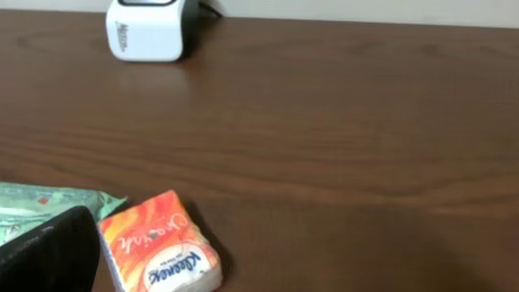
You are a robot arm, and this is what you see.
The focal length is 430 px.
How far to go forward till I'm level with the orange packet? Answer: 103mm
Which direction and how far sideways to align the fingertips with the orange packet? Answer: Left 81mm
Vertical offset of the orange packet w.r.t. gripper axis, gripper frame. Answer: Down 117mm
